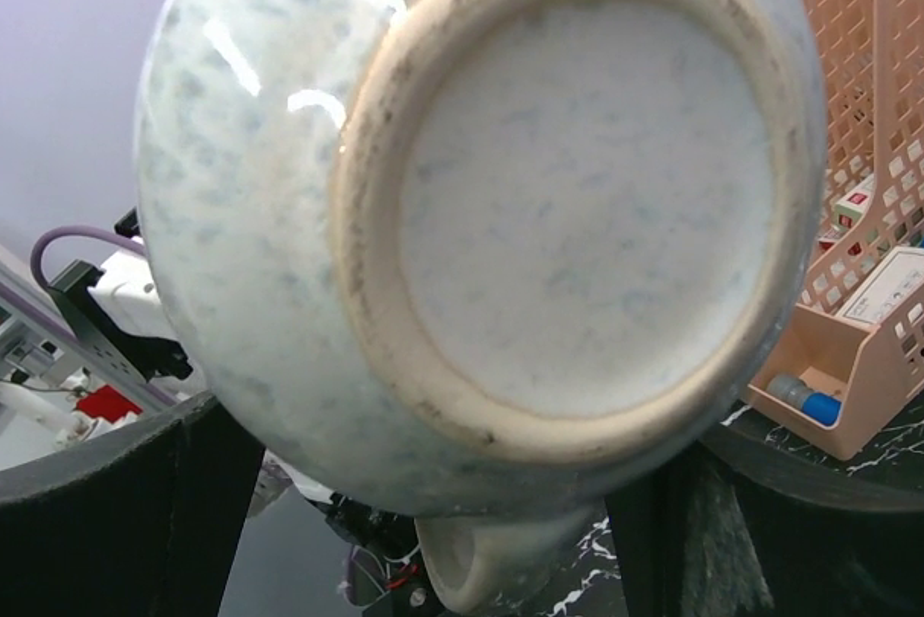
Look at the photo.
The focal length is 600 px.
What distance is the speckled cream mug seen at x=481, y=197 from the robot's fingertips?
Answer: The speckled cream mug sits 0.097 meters from the gripper's fingertips.
